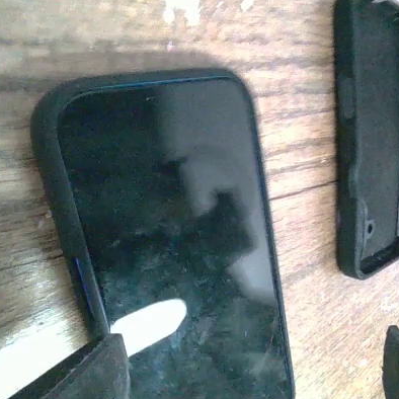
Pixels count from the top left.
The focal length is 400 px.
Q1. how far is the black phone case @ (x=376, y=132) away from the gripper tips
Roughly is fine. Tell me briefly.
A1. roughly 7 inches

